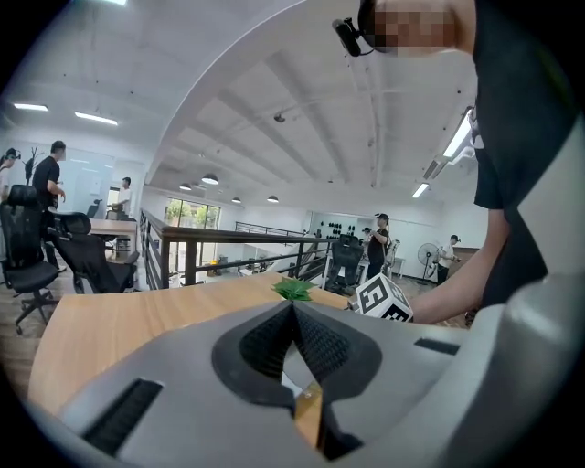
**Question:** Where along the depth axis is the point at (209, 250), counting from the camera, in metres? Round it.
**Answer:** 7.8 m

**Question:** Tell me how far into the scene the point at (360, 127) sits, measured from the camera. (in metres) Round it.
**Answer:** 2.6 m

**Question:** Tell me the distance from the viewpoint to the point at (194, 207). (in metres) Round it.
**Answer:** 6.3 m

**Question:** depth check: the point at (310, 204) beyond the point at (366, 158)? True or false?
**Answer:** True

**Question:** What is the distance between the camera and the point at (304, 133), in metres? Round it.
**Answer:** 3.4 m

